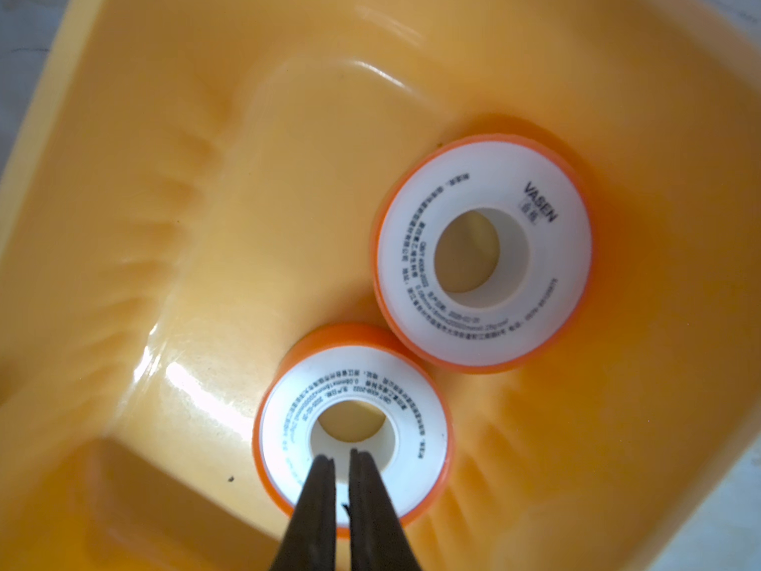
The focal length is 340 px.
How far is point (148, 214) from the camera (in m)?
0.114
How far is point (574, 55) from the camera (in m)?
0.082
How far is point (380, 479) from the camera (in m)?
0.082
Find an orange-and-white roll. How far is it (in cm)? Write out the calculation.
Pixel: (348, 362)
Edge pixels: (266, 392), (448, 468)
Size in the image = √((448 - 266)² + (468 - 392)²) = 197 px
Physical size ≈ 7.0 cm
Distance = focal length × physical size / size in the image = 340 × 7.0 / 197 = 12.1 cm
